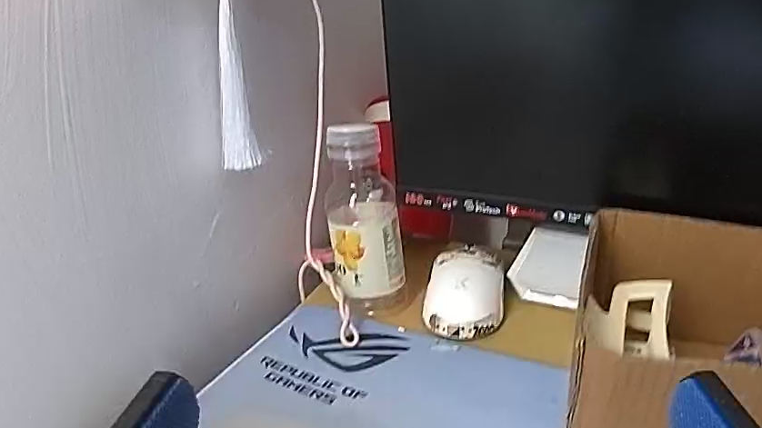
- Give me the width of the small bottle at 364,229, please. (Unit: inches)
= 2.1
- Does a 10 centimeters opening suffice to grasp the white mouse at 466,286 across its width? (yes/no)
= yes
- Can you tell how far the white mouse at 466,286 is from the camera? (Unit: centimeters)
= 43.0
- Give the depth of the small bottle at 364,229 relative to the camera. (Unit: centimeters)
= 42.0
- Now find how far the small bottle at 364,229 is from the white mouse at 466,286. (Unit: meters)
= 0.089
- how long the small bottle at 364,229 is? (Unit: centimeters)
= 15.0
